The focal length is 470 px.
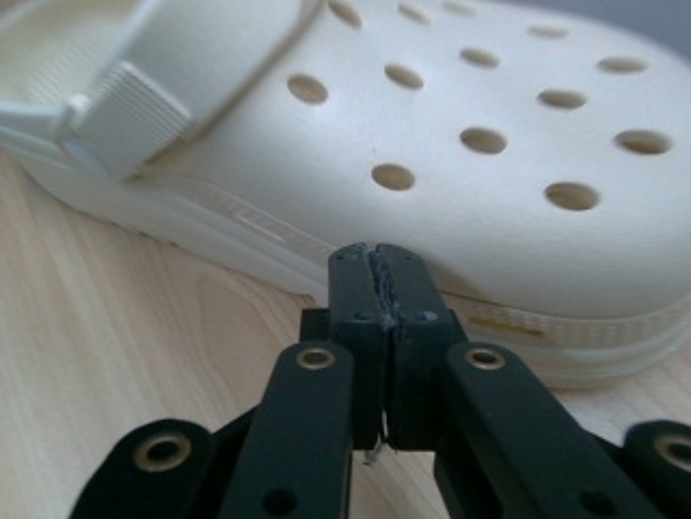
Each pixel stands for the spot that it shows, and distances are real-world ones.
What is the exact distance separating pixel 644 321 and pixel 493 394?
0.198 feet

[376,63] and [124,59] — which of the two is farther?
[376,63]

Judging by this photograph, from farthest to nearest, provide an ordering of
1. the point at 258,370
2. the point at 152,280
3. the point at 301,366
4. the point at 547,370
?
the point at 152,280 > the point at 258,370 > the point at 547,370 > the point at 301,366

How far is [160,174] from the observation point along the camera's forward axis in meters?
0.142

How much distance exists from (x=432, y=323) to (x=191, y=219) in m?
0.111

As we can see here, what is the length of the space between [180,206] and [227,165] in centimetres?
4.3

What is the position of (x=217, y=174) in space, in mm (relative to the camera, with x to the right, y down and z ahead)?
(-35, -23, 128)

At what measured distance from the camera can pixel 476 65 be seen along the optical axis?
0.465 ft

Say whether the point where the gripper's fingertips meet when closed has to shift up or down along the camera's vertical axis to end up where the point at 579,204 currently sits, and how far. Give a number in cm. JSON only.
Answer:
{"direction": "up", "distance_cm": 1.8}

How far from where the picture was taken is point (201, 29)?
97mm

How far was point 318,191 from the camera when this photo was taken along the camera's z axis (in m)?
0.110

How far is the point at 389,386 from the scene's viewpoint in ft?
0.260

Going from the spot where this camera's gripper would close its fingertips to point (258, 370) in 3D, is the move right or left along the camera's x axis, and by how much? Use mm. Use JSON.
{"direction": "left", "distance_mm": 35}

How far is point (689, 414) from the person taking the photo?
130 millimetres

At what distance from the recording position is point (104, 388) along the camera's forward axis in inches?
6.26

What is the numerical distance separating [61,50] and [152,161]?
0.119m

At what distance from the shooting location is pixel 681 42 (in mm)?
179

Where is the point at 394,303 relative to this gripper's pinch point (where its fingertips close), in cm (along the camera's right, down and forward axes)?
(0.3, 0.1, -2.9)

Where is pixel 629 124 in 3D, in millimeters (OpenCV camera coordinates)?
(69, -33, 116)

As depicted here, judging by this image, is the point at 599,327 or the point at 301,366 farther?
the point at 599,327

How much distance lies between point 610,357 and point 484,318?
32 mm

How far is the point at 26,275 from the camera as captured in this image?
7.31 inches

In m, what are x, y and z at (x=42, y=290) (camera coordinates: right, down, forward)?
(-0.120, 0.012, 0.181)

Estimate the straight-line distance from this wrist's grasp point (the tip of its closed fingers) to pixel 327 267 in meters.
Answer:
0.023

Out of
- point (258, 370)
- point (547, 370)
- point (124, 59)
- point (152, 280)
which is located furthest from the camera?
point (152, 280)

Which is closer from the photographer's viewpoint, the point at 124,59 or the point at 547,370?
the point at 124,59

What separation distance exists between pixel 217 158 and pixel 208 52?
30 mm
